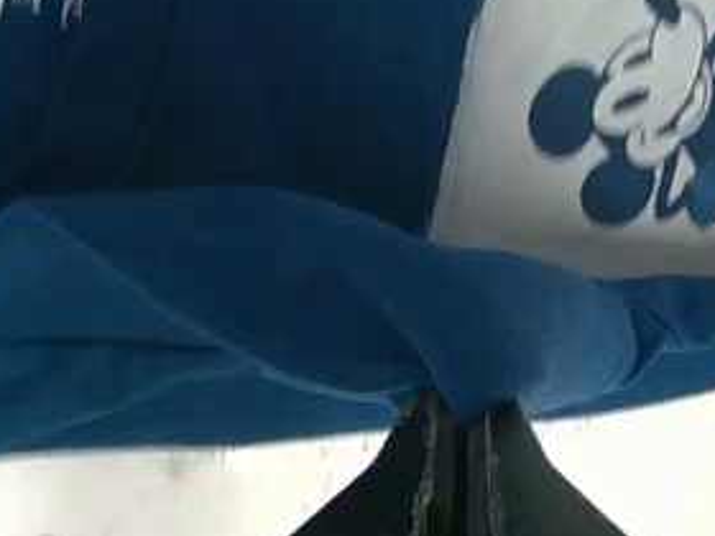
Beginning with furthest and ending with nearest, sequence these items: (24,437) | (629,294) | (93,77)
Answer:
1. (629,294)
2. (24,437)
3. (93,77)

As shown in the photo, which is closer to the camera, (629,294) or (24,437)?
(24,437)

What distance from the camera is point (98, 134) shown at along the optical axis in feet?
0.836

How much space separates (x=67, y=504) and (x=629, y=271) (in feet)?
0.616

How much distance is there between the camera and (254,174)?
27.2 cm

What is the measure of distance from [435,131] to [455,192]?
0.068ft

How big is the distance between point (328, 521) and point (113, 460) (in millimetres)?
217

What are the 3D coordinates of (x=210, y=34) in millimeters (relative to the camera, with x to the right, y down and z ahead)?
(-36, -58, 254)

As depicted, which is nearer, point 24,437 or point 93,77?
point 93,77

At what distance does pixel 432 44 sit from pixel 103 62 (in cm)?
8.6

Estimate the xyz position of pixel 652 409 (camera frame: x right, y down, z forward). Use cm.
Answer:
(10.9, 5.2, 35.9)

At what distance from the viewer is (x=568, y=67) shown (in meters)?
0.290

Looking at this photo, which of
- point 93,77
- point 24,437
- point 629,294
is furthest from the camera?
point 629,294

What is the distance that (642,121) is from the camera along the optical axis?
1.001 ft

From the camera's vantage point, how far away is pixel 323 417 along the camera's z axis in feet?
0.997

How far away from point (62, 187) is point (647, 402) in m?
0.212

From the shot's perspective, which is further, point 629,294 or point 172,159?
point 629,294

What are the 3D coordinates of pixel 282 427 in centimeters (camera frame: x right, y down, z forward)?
(-2.2, 4.8, 30.3)

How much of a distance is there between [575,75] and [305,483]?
5.99 inches

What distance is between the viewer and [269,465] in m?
0.314

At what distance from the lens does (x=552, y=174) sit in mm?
303

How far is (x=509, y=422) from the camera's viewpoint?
0.119m

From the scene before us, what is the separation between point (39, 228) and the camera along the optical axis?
9.03 inches
